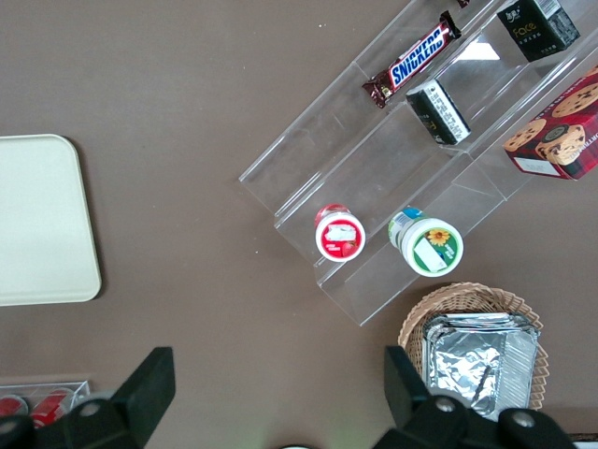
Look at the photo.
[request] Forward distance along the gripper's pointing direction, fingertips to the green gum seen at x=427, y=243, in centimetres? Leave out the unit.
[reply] 18.6
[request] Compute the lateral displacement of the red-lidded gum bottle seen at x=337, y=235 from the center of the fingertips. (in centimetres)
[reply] right 4.6
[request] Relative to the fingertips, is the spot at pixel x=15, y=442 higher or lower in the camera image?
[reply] lower
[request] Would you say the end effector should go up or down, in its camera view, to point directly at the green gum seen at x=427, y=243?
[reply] up
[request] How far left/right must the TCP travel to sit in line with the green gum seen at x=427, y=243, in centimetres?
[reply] right 12.5
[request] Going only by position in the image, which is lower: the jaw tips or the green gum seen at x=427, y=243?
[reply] the jaw tips
